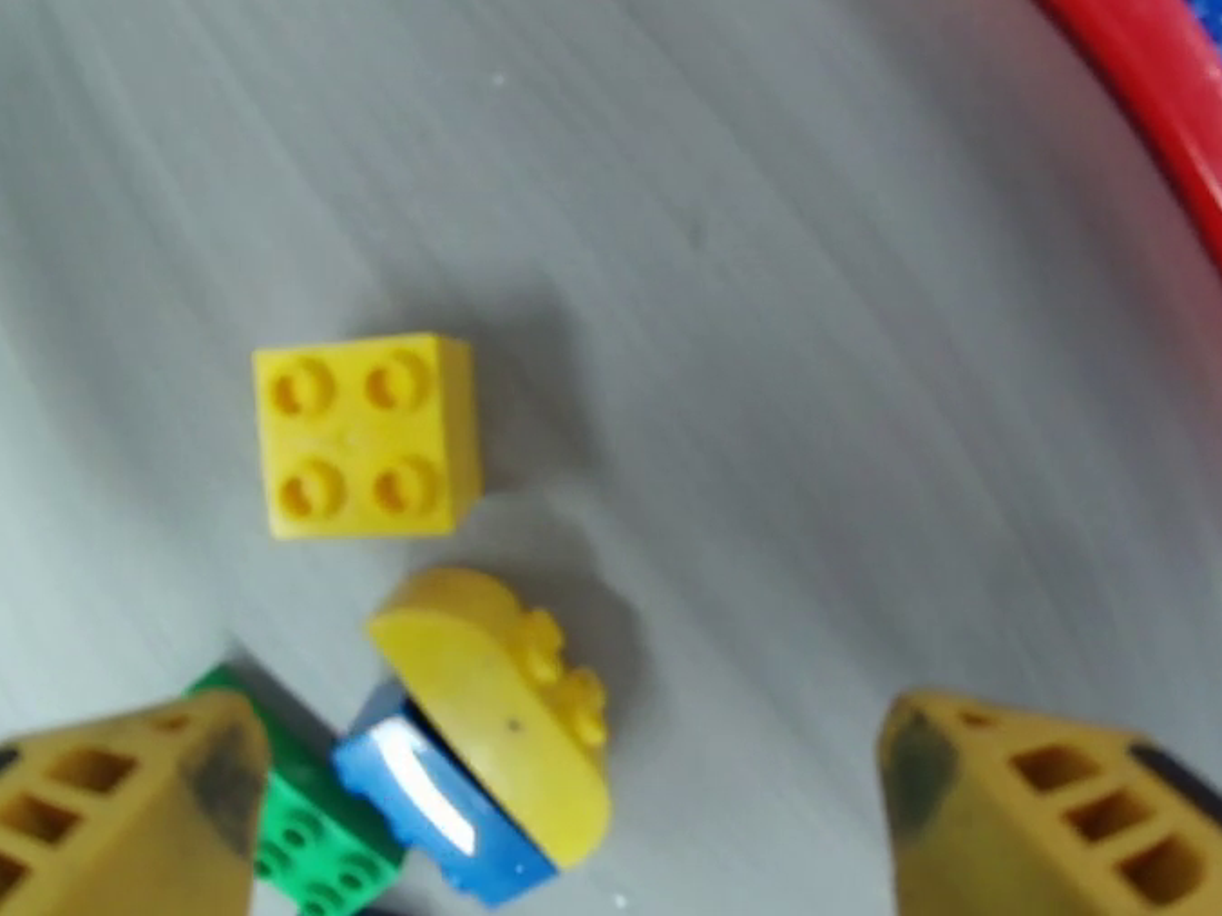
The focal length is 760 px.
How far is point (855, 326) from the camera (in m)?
0.15
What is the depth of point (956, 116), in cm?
15.4
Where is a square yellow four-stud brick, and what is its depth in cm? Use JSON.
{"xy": [368, 437], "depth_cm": 11.8}
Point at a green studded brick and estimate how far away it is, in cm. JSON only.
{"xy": [295, 849], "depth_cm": 13.4}
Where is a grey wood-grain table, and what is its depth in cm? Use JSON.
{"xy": [676, 180], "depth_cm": 15.4}
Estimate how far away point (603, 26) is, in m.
0.15
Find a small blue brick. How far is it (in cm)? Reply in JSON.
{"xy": [433, 808], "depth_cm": 12.4}
